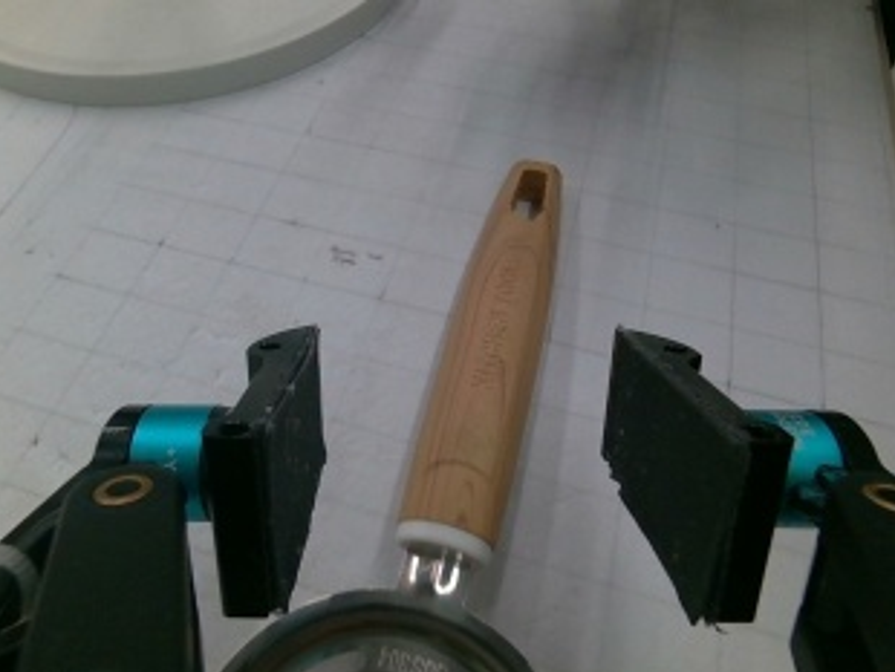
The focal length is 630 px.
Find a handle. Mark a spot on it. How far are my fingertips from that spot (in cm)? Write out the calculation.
Where the fingertips would meet: pixel (457, 386), depth ≈ 11.4 cm
Handle: pixel (489, 376), depth ≈ 14.5 cm
Ahead = object depth - fingertip depth = 14.5 - 11.4 = 3.1 cm
Right of the fingertips ≈ 1.0 cm
Down from the fingertips ≈ 0.0 cm
Straight-line distance = sqrt(ahead^2 + right^2 + down^2) = sqrt(3.1^2 + 1.0^2 + 0.0^2) = 3.3 cm
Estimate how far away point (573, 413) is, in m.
0.16
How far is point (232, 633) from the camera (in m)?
0.13
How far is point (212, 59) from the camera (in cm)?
22.1
